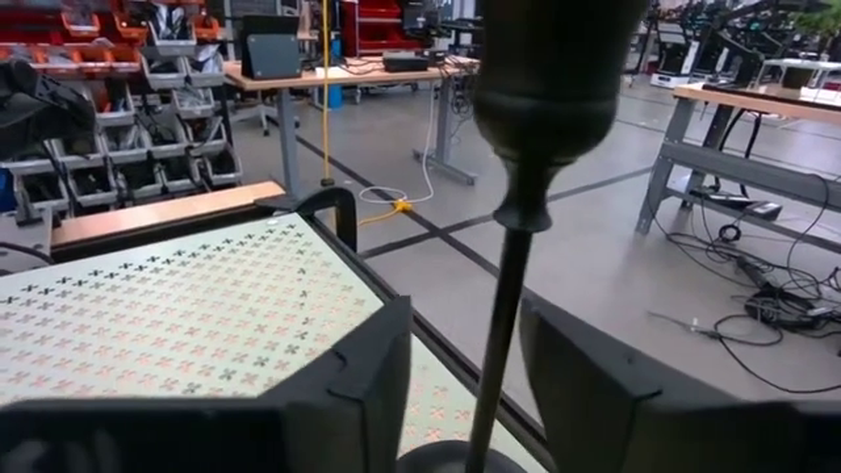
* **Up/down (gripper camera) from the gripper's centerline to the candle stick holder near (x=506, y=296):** up
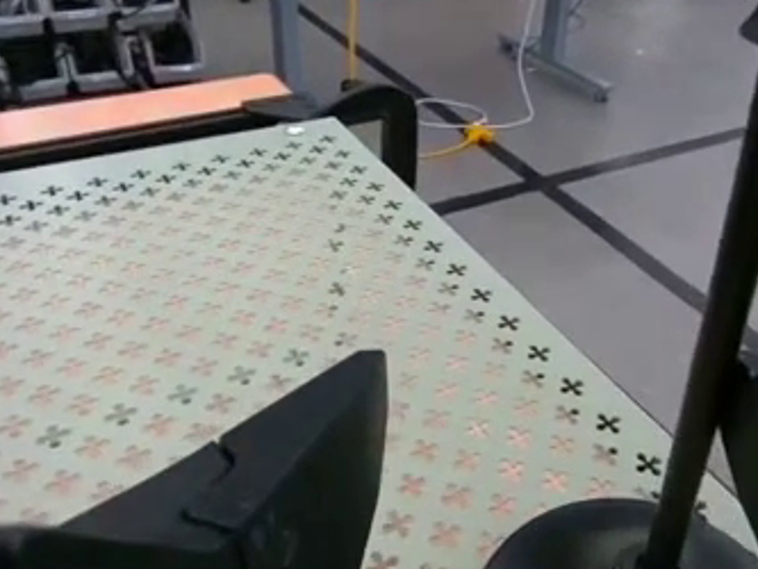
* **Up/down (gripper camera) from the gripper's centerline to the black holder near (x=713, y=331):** up
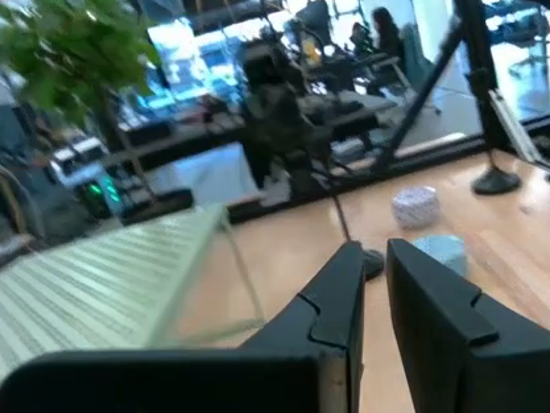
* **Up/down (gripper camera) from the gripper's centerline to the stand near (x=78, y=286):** down
